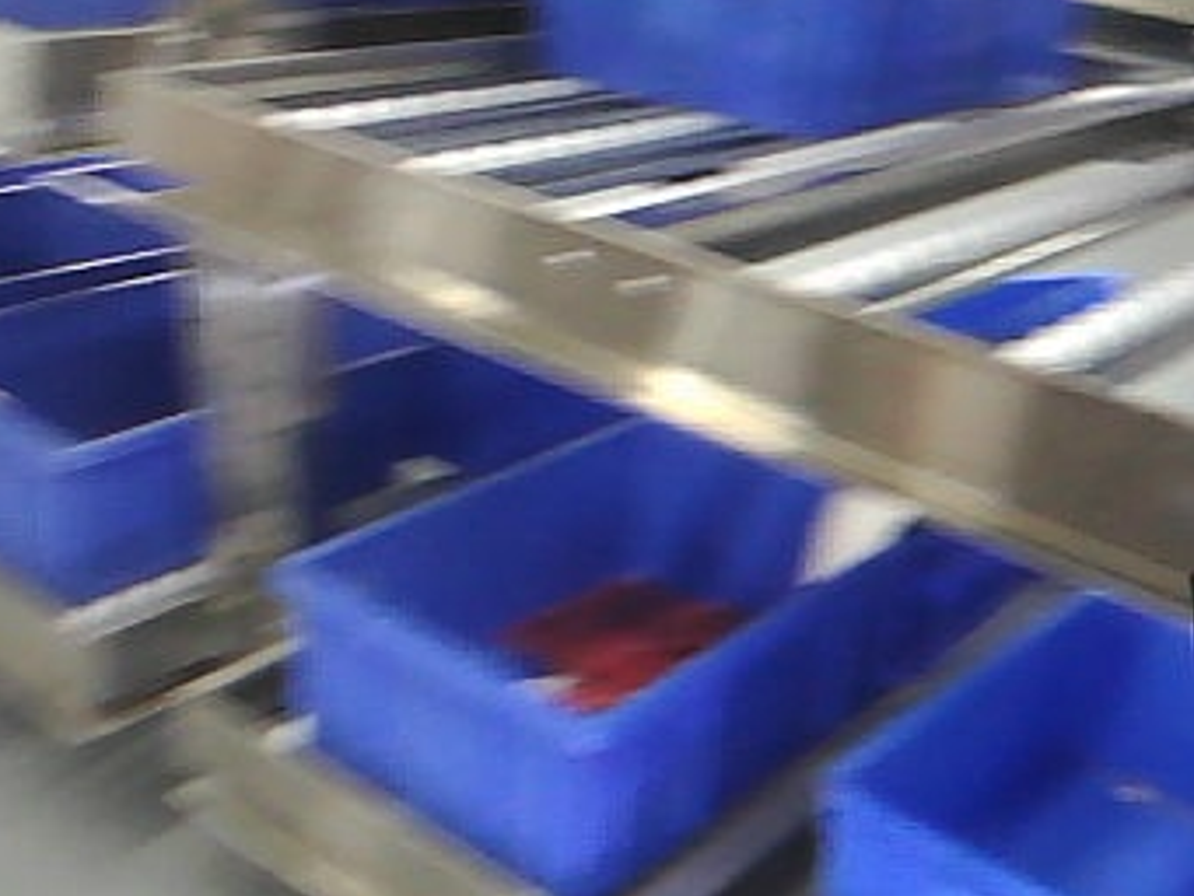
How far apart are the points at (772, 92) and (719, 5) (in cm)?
8.9
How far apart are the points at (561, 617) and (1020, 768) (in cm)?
45.4
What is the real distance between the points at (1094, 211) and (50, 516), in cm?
109.6
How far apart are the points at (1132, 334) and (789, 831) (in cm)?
56.0
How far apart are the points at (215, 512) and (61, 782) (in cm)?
47.9
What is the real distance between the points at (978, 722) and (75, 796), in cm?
111.6
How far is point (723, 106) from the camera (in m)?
1.473
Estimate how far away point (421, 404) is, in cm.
187.8
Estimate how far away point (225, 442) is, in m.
1.694
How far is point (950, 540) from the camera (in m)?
1.517
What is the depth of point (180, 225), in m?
2.301
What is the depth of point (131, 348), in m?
1.947
